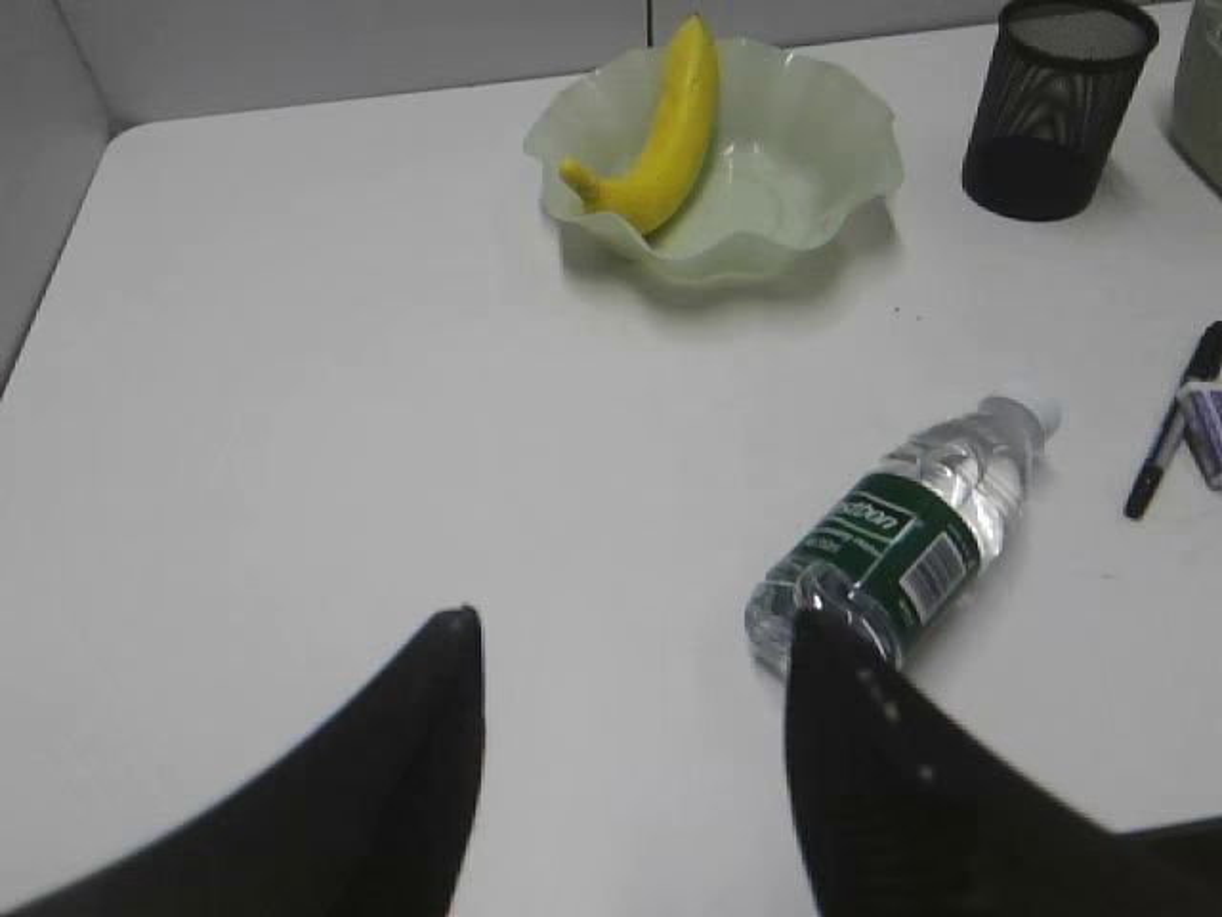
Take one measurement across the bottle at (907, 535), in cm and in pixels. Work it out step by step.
Physical span ≈ 5.8 cm
Edges: (856, 484), (965, 593)
Span in the image = √((965 - 856)² + (593 - 484)²) = 154 px
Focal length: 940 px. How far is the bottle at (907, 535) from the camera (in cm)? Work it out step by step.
Depth = focal length × physical span / span in the image = 940 × 5.8 / 154 = 35.4 cm
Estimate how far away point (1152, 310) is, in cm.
50.4
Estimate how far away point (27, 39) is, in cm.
58.0
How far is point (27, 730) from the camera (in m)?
0.380
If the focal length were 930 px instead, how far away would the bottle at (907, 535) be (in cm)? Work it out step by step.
Depth = focal length × physical span / span in the image = 930 × 5.8 / 154 = 35.0 cm
